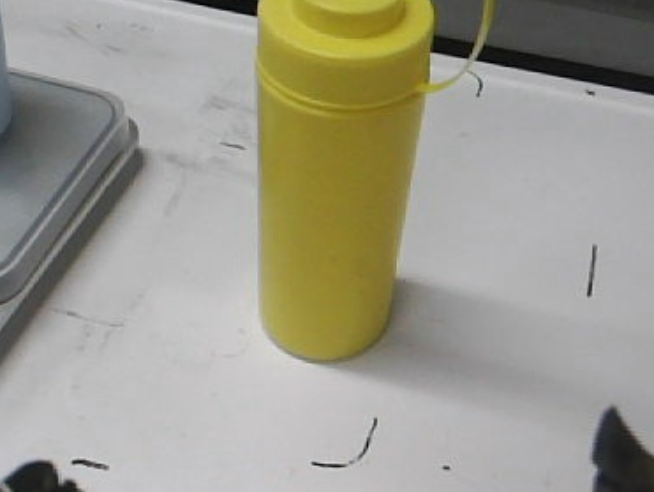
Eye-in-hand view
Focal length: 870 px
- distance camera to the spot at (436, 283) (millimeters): 439
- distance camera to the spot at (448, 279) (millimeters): 442
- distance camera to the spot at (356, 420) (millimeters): 379
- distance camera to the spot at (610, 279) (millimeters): 448
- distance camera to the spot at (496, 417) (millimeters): 385
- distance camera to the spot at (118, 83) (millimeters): 537
